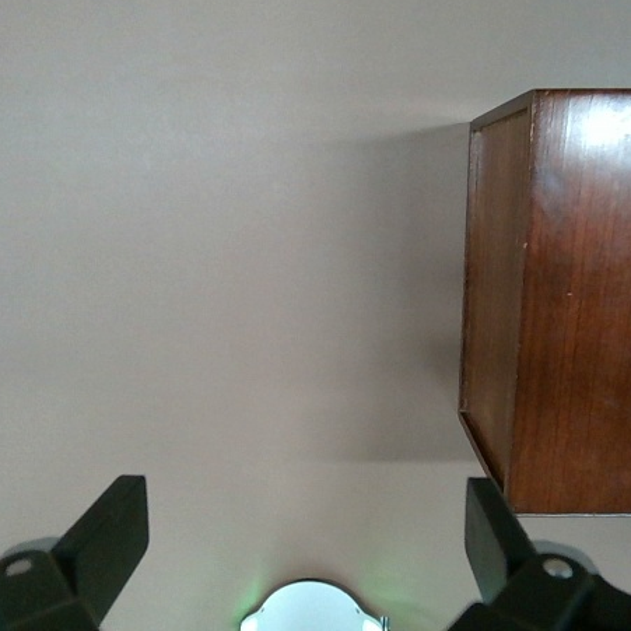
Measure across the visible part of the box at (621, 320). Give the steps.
Actual size ~ 34.2 cm
Edge pixels: (621, 90), (621, 512)
Size in the image = 512 - 90 = 422 px
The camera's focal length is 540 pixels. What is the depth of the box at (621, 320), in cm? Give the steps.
Depth = focal length * actual size / size in the image = 540 * 34.2 / 422 = 43.8 cm
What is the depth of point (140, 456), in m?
0.688
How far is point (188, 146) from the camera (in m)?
0.610
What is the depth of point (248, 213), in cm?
62.4
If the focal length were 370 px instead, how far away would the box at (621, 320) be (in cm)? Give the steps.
Depth = focal length * actual size / size in the image = 370 * 34.2 / 422 = 30.0 cm
